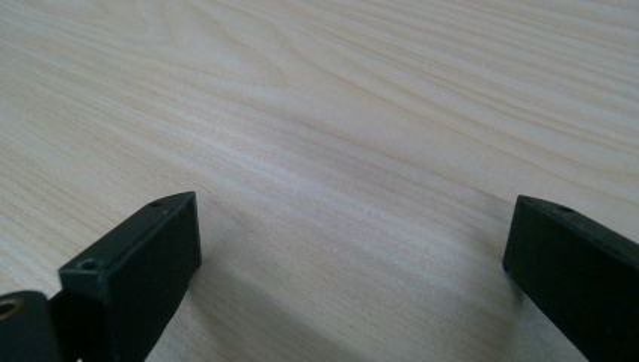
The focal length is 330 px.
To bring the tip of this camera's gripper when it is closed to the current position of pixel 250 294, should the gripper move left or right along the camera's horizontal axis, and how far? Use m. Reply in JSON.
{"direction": "left", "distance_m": 0.028}

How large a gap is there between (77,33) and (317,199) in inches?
5.30

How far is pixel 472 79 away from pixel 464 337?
3.83 inches

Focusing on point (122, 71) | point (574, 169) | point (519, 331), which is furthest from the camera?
point (122, 71)

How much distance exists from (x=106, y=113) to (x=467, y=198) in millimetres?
135

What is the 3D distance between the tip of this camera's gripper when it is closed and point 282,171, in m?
0.02

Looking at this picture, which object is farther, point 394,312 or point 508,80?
point 508,80

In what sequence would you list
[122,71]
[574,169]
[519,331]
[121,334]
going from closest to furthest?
1. [121,334]
2. [519,331]
3. [574,169]
4. [122,71]

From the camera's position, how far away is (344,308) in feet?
0.30

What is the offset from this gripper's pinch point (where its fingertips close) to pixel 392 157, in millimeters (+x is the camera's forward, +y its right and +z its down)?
(3, 17, -15)

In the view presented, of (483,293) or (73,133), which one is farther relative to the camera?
(73,133)

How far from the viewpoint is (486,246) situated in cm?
10.1

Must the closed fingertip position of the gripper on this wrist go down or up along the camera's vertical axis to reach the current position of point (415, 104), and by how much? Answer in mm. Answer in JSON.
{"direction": "up", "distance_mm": 36}

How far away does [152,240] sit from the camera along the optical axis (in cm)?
6.3

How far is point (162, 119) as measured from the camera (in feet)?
0.40

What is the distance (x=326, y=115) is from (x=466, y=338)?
3.35 inches

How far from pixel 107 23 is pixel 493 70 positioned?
171 millimetres

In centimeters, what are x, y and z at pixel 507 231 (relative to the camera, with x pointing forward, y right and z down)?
(10.3, 5.9, 1.6)

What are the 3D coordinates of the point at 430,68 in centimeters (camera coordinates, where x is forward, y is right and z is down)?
(13.5, 4.6, -4.6)

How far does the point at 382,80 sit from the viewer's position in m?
0.13

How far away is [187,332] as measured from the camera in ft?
0.29

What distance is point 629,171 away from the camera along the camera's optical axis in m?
0.11

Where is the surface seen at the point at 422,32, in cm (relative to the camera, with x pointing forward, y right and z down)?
(14.5, 4.6, -6.6)

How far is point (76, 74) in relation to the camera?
13.4 centimetres

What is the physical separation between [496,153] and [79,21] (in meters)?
0.19

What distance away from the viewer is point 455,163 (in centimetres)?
11.4
